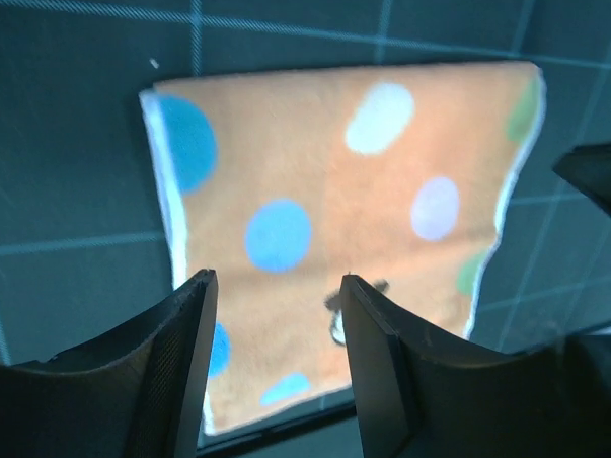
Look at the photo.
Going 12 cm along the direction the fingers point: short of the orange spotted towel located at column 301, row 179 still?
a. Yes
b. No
b. No
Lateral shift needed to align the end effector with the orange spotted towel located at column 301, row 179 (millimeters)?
Right 12 mm
